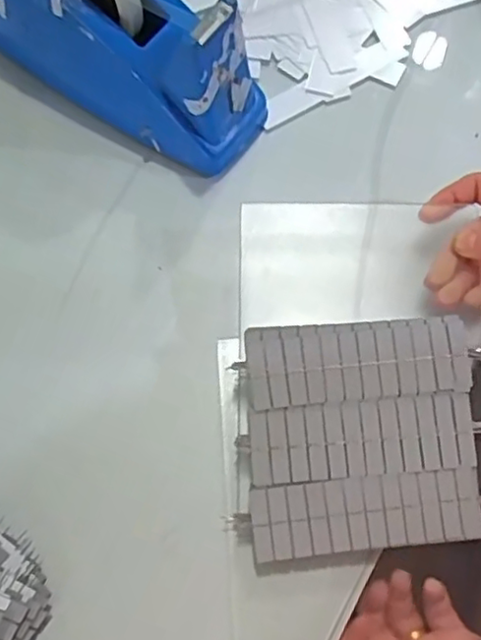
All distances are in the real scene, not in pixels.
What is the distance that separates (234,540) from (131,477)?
0.244 feet

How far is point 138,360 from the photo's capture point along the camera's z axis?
1.328 ft

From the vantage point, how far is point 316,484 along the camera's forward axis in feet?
1.128

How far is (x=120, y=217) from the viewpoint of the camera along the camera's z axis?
17.63 inches

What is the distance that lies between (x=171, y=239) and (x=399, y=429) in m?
0.199

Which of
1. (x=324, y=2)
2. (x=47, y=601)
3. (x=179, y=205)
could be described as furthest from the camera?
(x=324, y=2)

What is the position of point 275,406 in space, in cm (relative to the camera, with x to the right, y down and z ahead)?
(2.0, 4.9, 35.5)

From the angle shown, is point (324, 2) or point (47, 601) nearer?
point (47, 601)

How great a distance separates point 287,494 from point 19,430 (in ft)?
0.551

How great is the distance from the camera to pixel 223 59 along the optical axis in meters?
0.391

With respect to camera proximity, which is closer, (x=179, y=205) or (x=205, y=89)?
(x=205, y=89)

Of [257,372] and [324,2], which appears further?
[324,2]

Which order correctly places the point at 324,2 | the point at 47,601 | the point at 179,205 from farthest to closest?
1. the point at 324,2
2. the point at 179,205
3. the point at 47,601

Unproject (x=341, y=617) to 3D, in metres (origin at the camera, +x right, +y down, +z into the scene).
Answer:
(0.057, 0.168, 0.344)

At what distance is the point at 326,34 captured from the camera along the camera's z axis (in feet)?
1.588

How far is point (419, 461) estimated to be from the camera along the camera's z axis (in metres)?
0.343

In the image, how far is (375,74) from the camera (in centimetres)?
47.5

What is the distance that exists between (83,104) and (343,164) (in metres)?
0.189

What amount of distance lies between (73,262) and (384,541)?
10.51 inches

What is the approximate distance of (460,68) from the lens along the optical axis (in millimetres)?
475

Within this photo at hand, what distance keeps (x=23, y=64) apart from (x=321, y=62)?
8.43 inches

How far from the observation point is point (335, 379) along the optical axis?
0.357 metres

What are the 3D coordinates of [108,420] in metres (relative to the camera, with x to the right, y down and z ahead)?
(-0.080, 0.062, 0.396)
